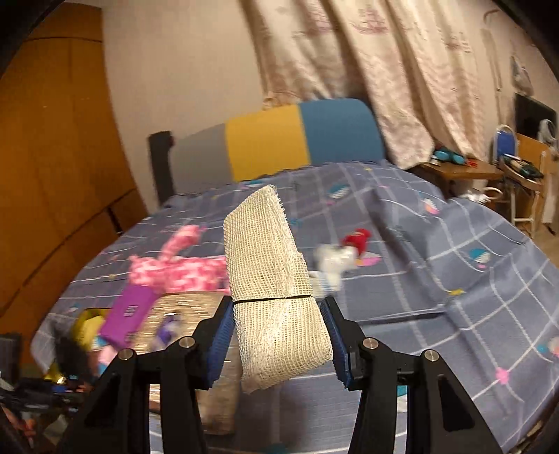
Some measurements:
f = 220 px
**Give the depth of the point at (362, 100) relative to the camera. Use mm. A rough figure will do. Leave out the unit.**
853

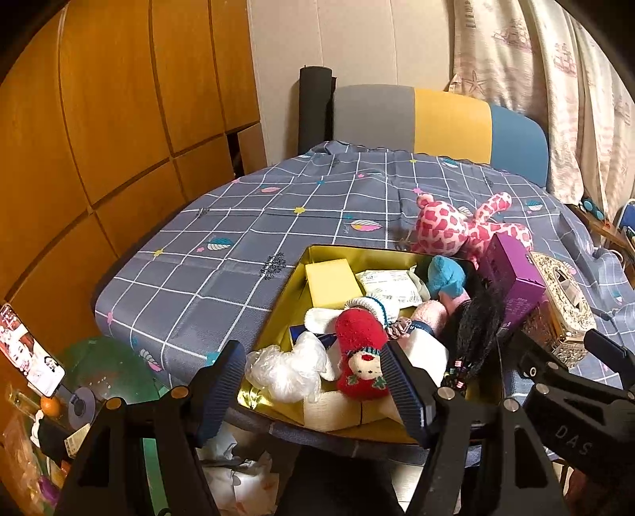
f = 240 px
**Give the depth of the point at (267, 311) relative to the camera. Use mm. A rough figure will do. Leave out the unit.**
367

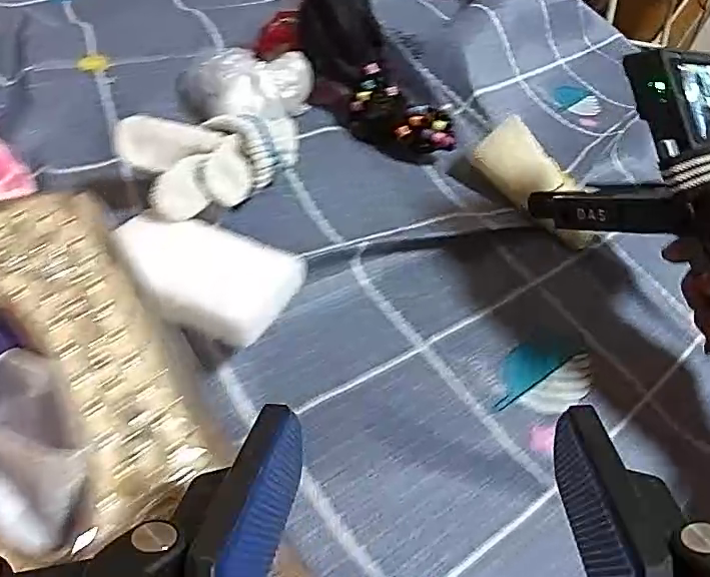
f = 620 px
**Give the depth of the point at (610, 390) relative to the camera. Use mm. A rough figure will do. Leave out the unit.**
349

